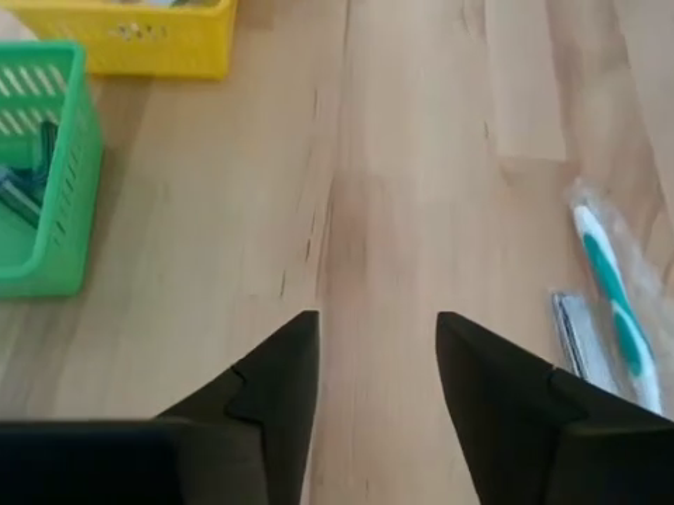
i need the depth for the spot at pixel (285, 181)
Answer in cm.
approximately 24cm
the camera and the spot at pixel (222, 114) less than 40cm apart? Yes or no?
yes
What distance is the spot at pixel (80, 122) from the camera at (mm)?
approximately 204mm
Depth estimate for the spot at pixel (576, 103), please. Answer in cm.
approximately 28cm
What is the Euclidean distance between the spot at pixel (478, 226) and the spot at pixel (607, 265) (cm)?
approximately 7cm
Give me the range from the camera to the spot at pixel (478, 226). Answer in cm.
approximately 24cm
